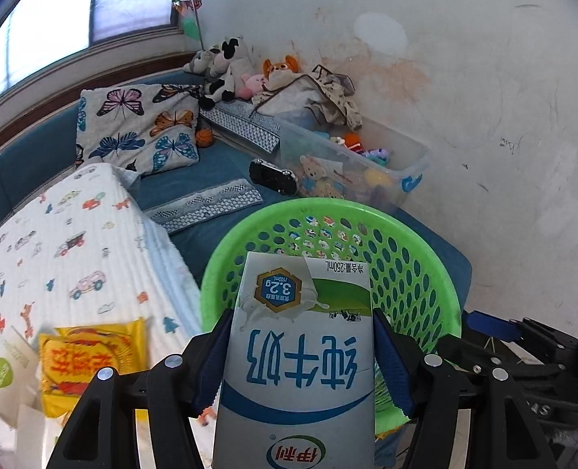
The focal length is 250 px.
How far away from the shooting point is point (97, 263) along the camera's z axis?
0.220 m

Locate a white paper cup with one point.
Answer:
(7, 371)

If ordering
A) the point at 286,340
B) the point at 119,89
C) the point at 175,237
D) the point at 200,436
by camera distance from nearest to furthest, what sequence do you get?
the point at 286,340 < the point at 200,436 < the point at 175,237 < the point at 119,89

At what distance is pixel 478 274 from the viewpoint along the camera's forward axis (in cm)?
70.2

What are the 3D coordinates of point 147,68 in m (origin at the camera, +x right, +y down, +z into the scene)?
(-0.813, -0.959, 1.010)

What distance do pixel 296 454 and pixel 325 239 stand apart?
0.296 m

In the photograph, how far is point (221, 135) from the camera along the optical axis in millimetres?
1077

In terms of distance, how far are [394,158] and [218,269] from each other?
2.480 ft

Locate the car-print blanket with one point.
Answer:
(79, 249)

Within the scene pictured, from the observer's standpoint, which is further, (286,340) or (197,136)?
(197,136)

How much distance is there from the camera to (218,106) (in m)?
1.025

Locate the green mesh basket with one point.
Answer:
(418, 249)

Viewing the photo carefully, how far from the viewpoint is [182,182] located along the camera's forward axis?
0.850m

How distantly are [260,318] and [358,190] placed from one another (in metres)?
0.583

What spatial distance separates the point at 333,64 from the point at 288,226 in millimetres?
792

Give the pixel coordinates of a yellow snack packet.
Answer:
(87, 362)

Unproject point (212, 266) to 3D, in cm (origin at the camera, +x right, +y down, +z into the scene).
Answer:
(-7.3, 3.0, 22.8)

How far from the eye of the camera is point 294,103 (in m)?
0.814

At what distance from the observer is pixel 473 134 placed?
54.8 cm

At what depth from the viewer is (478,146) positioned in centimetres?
55.1

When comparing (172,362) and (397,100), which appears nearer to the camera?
(172,362)
